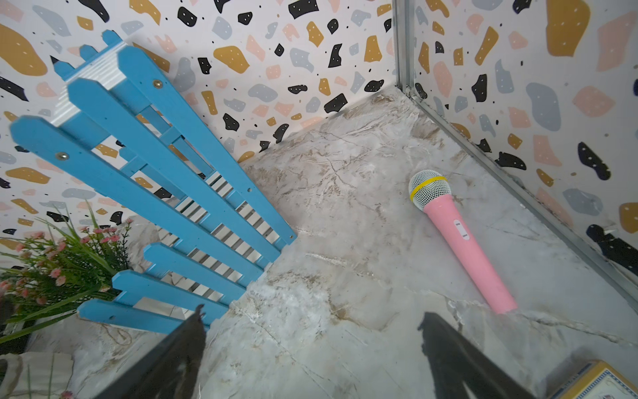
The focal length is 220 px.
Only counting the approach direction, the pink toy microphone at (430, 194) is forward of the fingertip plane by 20.2 cm.
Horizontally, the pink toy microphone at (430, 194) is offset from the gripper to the right.
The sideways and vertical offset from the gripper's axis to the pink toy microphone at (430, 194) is 15.0 cm right and 3.9 cm down.
